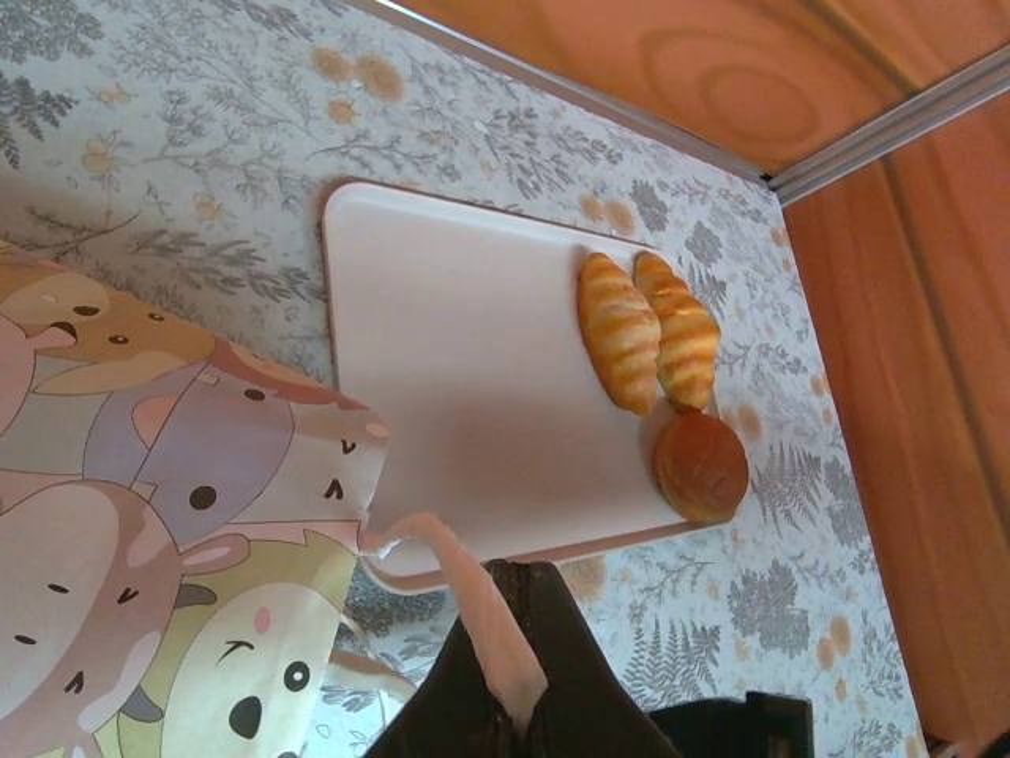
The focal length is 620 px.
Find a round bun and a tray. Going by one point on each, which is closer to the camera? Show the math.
Round bun: at (699, 461), depth ≈ 50.1 cm
Tray: at (453, 322), depth ≈ 44.3 cm
Compare the depths: 44.3 < 50.1
Closer: tray
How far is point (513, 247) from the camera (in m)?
0.504
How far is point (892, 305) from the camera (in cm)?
77.4
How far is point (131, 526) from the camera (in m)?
0.165
